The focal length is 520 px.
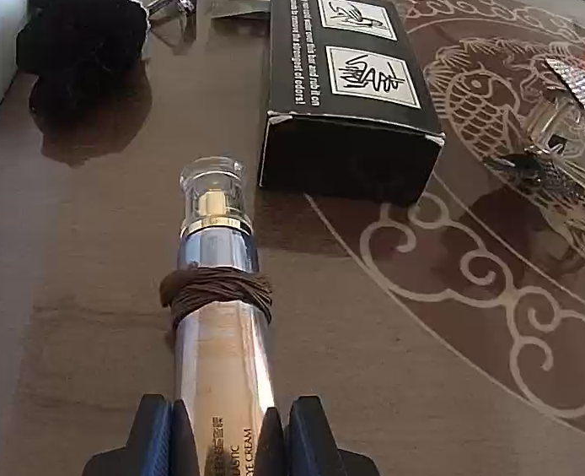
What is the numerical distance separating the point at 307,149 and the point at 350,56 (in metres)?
0.043

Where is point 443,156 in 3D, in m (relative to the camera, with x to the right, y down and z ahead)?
(0.063, -0.034, 0.206)

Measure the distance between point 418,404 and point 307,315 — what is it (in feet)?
0.136

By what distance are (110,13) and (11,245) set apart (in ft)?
0.340

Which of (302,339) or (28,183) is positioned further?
(28,183)

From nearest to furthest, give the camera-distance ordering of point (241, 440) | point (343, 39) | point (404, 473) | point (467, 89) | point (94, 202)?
point (241, 440) → point (404, 473) → point (94, 202) → point (343, 39) → point (467, 89)

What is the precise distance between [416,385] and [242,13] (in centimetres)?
20.3

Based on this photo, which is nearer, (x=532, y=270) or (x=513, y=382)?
(x=513, y=382)

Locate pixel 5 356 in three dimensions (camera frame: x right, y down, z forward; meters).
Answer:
(-0.080, 0.033, 0.127)

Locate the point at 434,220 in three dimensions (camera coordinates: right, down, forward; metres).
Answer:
(0.051, -0.007, 0.182)

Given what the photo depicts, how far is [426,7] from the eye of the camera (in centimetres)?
30.2

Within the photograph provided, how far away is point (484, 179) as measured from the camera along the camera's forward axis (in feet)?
0.661

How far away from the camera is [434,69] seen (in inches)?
9.86

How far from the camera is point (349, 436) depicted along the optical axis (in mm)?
129

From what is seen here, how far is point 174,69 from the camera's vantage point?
0.219 m

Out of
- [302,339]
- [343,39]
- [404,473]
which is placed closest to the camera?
[404,473]

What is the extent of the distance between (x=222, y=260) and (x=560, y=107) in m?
0.118

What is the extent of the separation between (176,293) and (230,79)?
123mm

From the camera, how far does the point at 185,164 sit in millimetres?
182

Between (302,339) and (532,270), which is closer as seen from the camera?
(302,339)

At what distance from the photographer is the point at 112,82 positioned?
0.643ft

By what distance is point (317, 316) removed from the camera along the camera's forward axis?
0.493ft

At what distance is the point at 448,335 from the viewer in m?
0.153
